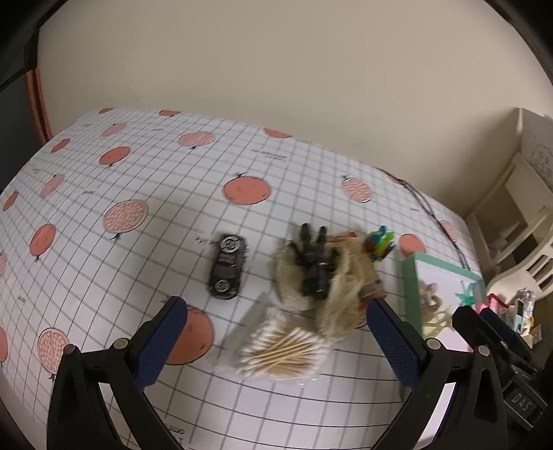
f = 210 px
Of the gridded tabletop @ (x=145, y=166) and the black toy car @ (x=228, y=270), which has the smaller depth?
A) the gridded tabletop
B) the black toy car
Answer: B)
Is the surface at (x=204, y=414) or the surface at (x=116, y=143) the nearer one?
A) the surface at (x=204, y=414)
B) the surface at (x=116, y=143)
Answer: A)
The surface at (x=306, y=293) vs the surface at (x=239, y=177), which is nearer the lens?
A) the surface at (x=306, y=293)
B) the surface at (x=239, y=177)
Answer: A)
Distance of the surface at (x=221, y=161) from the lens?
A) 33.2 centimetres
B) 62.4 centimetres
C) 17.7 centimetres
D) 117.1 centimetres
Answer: A)
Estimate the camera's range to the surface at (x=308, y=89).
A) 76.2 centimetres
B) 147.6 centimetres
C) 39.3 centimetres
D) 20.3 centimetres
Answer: C)
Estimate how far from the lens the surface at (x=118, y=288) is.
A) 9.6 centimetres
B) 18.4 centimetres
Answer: B)
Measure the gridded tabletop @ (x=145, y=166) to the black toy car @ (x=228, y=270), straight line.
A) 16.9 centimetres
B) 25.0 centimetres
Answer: B)
